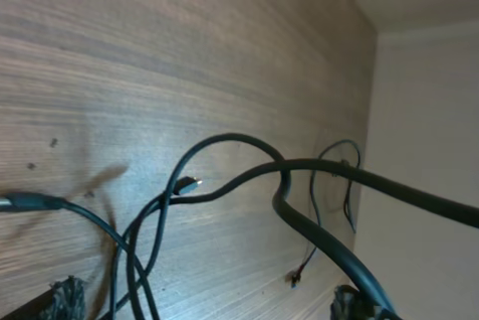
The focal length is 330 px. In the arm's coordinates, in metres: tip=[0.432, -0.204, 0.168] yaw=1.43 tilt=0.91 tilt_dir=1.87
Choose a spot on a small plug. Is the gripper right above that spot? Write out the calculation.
Small plug: at (13, 201)
Where the gripper would land: (2, 211)
Offset right in the image: about 0.006 m
Offset up in the image: about 0.005 m
Image right, in the arm's axes = (cos(yaw), sin(yaw)) = (cos(1.43), sin(1.43)) = (0.140, 0.990)
Image up, in the arm's axes = (-sin(yaw), cos(yaw)) = (-0.990, 0.140)
Move = offset right * image right + offset up * image up = 0.006 * (0.140, 0.990) + 0.005 * (-0.990, 0.140) = (-0.004, 0.007) m
Target = tip + move = (0.432, -0.204) + (-0.004, 0.007) = (0.428, -0.197) m
Length of the move = sqrt((-0.004)^2 + 0.007^2) = 0.008 m
Lined up (within 0.02 m)? 0.008 < 0.02, so yes
